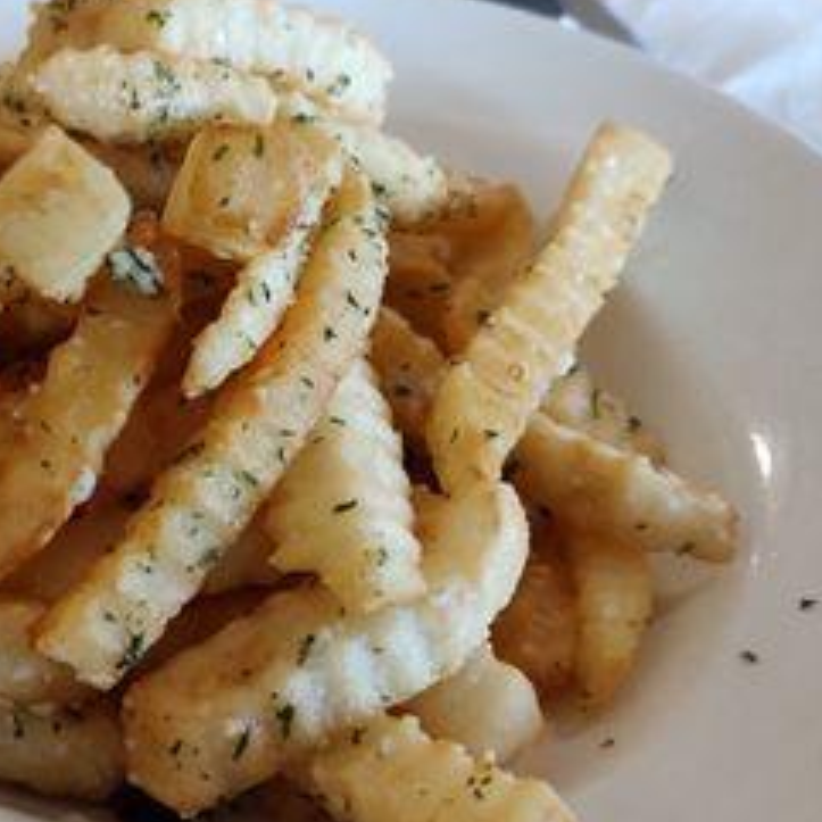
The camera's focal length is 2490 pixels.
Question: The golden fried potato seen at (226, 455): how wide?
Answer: 1.1cm

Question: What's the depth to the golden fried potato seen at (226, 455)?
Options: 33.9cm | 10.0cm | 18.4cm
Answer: 33.9cm

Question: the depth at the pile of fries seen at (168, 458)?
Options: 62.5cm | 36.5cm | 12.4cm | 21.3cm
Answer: 36.5cm

